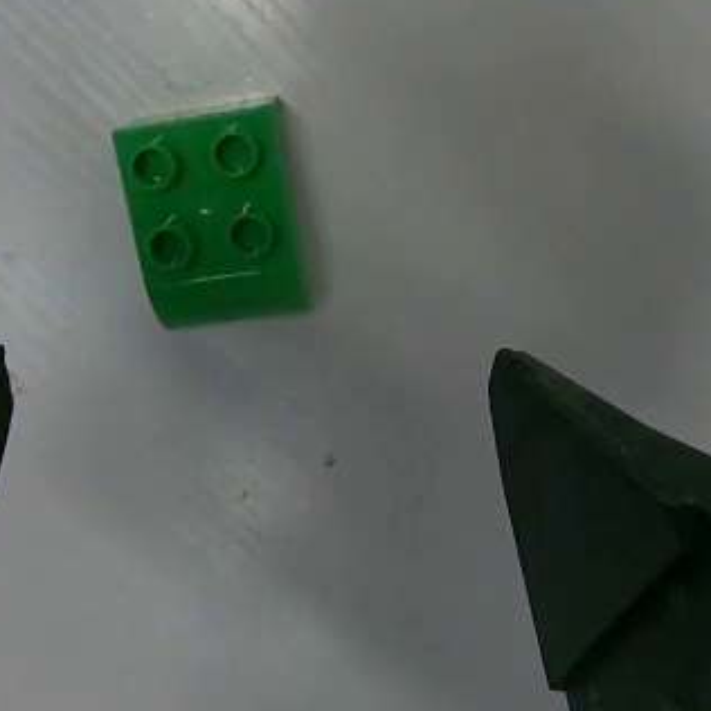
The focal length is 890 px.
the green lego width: 0.03 metres
